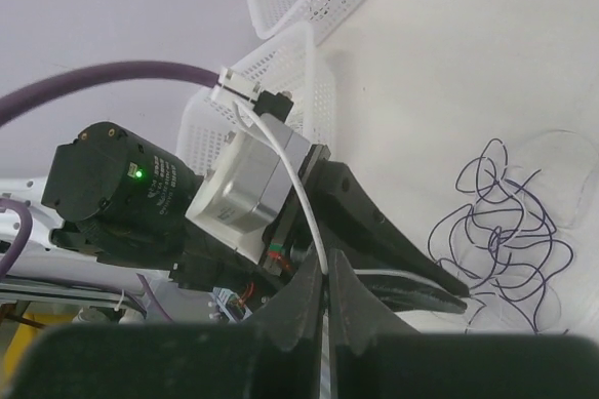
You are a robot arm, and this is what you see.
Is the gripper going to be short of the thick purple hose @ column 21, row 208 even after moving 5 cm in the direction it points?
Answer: yes
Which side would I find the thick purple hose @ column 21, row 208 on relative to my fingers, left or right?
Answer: Left for the thick purple hose @ column 21, row 208.
